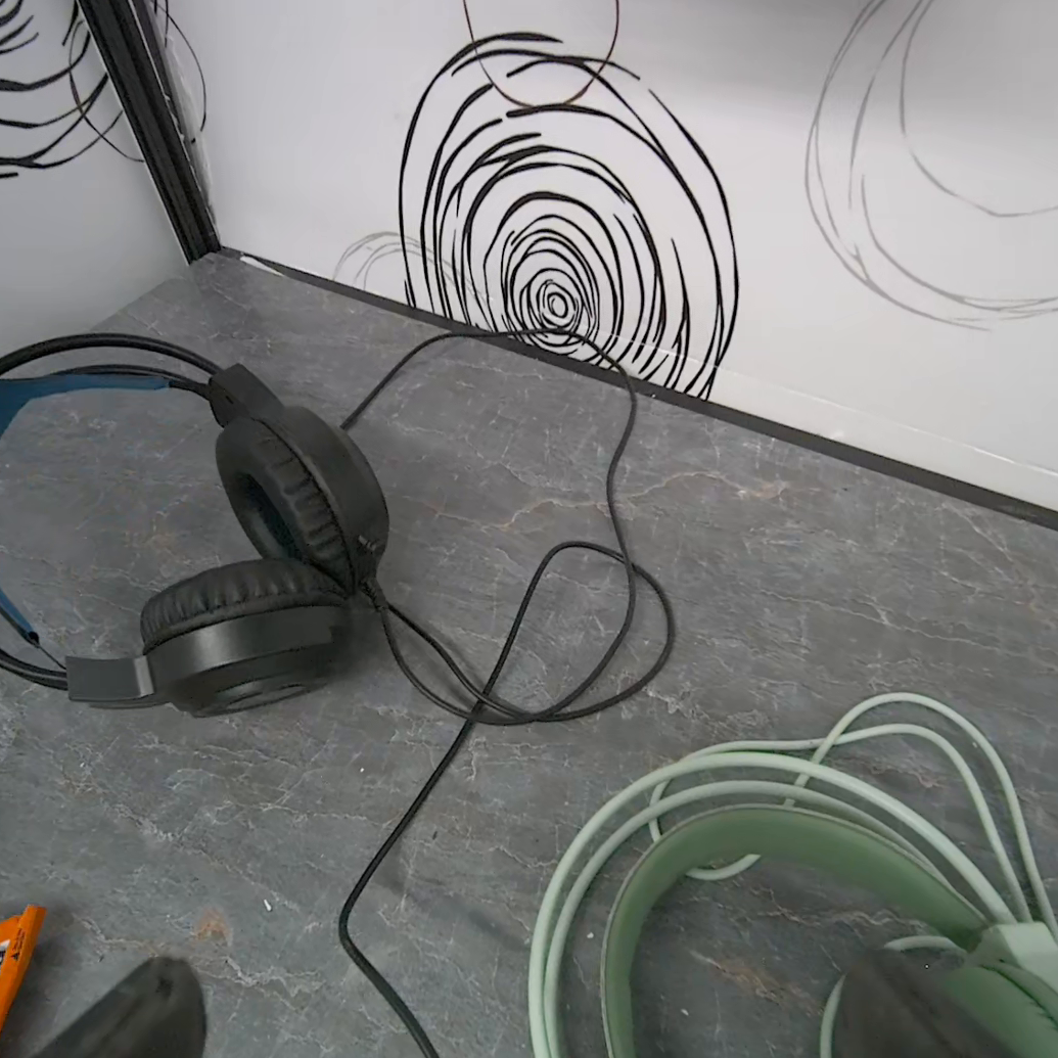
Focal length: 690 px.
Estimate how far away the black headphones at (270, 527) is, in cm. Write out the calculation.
Physical span ~ 15.1 cm
Edge pixels: (181, 708), (324, 420)
Span in the image = sqrt((324 - 181)**2 + (708 - 420)**2) = 322 px
Distance = focal length * physical span / span in the image = 690 * 15.1 / 322 = 32.4 cm
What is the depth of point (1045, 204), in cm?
37.0
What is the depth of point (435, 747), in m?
0.365
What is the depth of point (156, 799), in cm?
35.6
